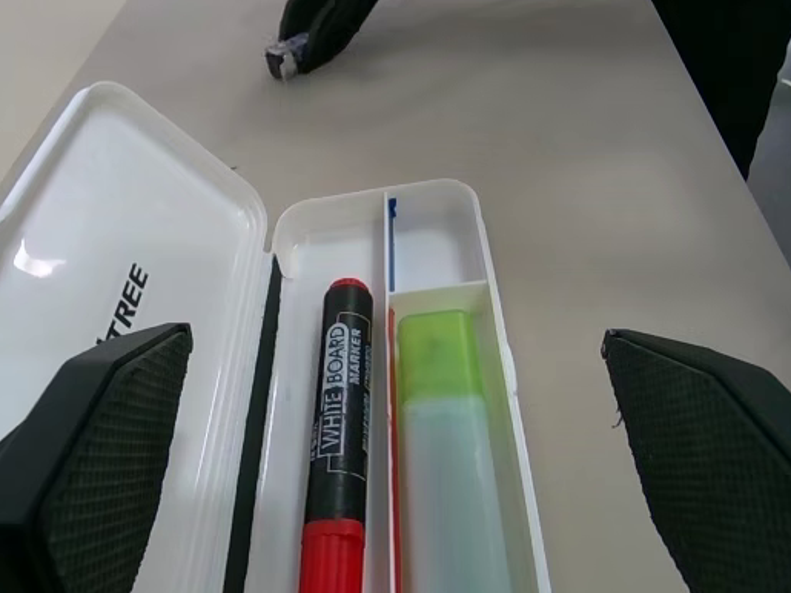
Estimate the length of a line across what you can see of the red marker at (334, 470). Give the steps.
Actual span ≈ 1.7 cm
Opposite edges: (310, 469), (365, 472)
Span in the image = √((365 − 310)² + (472 − 469)²) = 55 px
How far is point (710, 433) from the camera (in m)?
0.073
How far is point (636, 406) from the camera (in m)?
0.092
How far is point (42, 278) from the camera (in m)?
0.155
